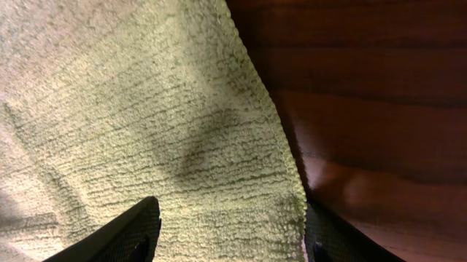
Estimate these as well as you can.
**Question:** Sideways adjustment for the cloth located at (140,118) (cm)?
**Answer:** 4 to the left

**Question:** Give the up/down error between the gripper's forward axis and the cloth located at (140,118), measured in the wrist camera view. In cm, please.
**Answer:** 3 up

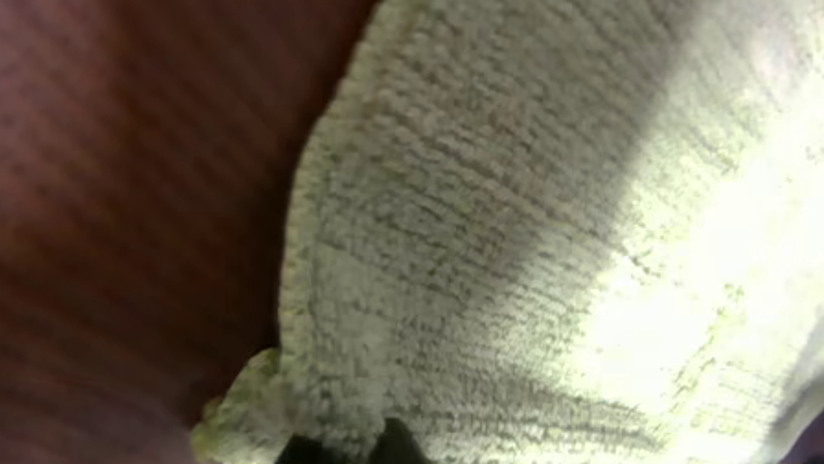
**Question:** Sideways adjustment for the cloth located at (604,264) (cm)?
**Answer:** 6 to the right

